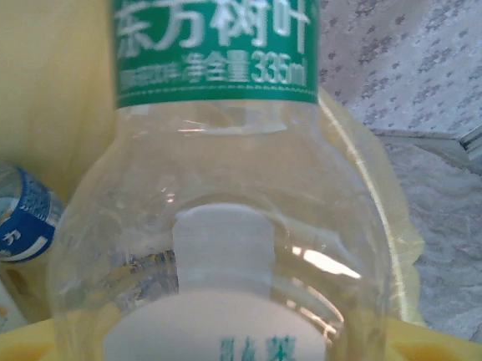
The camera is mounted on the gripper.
Horizontally, the blue-labelled bottle located at 18,224 is offset from the gripper to the left.
For a straight-on approach to the green label located at 215,50, shift the end effector 0.2 cm to the left and 7.1 cm up.
The fingertips would draw level with the green label located at 215,50 after a forward move of 0.7 cm.
For the fingertips to be even with the blue-labelled bottle located at 18,224, the arm must advance 12.2 cm.
